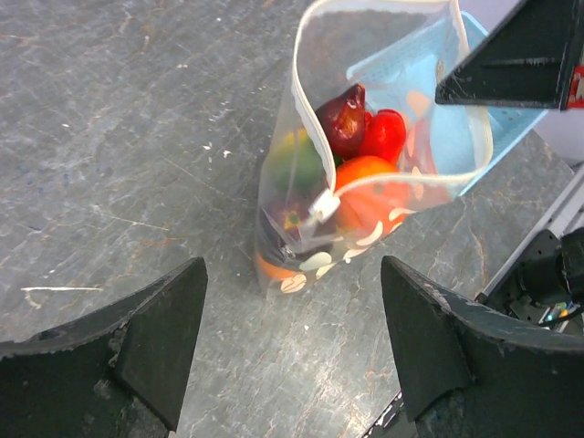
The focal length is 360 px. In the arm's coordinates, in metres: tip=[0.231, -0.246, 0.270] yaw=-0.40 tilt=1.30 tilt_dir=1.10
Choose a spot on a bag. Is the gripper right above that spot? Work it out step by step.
Bag: at (386, 50)
Spot straight below the gripper: (232, 330)
Error right in the picture ≈ 0.083 m
Error up in the picture ≈ 0.185 m
Picture right, in the arm's axes = (cos(yaw), sin(yaw)) = (cos(-0.40), sin(-0.40)) = (0.921, -0.389)
Picture up, in the arm's axes = (-sin(yaw), cos(yaw)) = (0.389, 0.921)
Move = error right × picture right + error up × picture up = 0.083 × (0.921, -0.389) + 0.185 × (0.389, 0.921) = (0.148, 0.138) m
New position = tip + move = (0.231, -0.246) + (0.148, 0.138) = (0.379, -0.108) m
Length of the move = √(0.148² + 0.138²) = 0.202 m
Lined up (within 0.02 m)? 0.202 ≥ 0.02, so no
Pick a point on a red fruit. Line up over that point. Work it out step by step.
Red fruit: at (386, 134)
Spot straight below the gripper: (232, 330)
Error right in the picture ≈ 0.108 m
Error up in the picture ≈ 0.150 m
Picture right, in the arm's axes = (cos(yaw), sin(yaw)) = (cos(-0.40), sin(-0.40)) = (0.921, -0.389)
Picture up, in the arm's axes = (-sin(yaw), cos(yaw)) = (0.389, 0.921)
Move = error right × picture right + error up × picture up = 0.108 × (0.921, -0.389) + 0.150 × (0.389, 0.921) = (0.158, 0.096) m
New position = tip + move = (0.231, -0.246) + (0.158, 0.096) = (0.389, -0.150) m
Length of the move = √(0.158² + 0.096²) = 0.185 m
Lined up to begin with (within 0.02 m)? 0.185 ≥ 0.02, so no
